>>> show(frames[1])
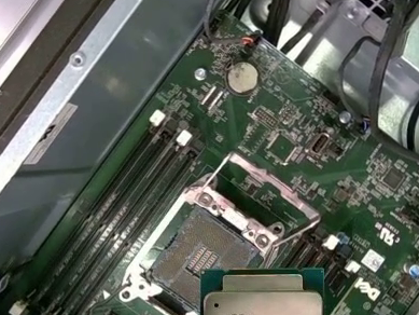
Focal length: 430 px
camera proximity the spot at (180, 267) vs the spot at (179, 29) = spot at (179, 29)
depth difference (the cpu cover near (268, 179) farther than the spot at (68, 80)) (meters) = 0.147
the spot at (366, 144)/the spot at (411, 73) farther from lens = spot at (366, 144)
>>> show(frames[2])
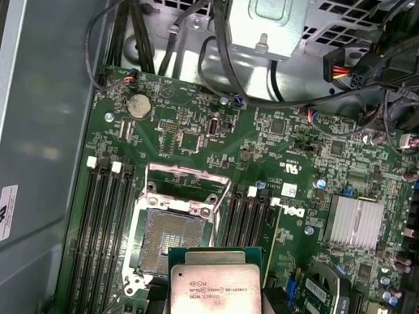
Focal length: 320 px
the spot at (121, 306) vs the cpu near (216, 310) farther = spot at (121, 306)
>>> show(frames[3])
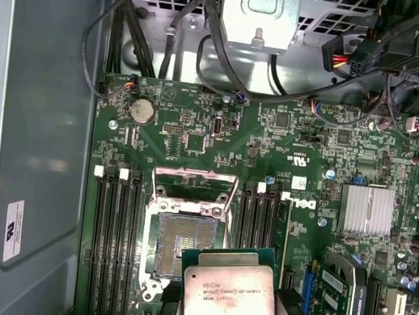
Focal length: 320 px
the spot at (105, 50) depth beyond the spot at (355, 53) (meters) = 0.081
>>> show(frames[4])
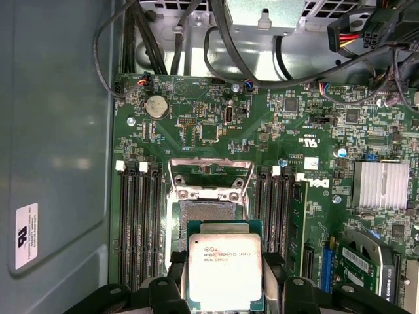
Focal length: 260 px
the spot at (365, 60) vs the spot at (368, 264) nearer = spot at (368, 264)
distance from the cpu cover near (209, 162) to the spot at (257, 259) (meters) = 0.115
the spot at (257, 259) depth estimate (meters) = 0.141
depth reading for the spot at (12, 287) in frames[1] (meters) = 0.282
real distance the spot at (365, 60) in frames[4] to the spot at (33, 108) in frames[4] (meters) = 0.256
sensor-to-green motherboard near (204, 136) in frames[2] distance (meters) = 0.284
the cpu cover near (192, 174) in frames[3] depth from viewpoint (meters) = 0.281
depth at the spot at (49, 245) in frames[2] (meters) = 0.240
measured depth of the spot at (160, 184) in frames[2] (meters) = 0.279
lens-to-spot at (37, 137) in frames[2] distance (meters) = 0.177
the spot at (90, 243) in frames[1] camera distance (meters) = 0.283
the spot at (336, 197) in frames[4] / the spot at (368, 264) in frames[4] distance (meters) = 0.071
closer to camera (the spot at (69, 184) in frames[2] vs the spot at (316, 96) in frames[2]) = spot at (69, 184) in frames[2]
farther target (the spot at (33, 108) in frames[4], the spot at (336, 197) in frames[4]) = spot at (336, 197) in frames[4]
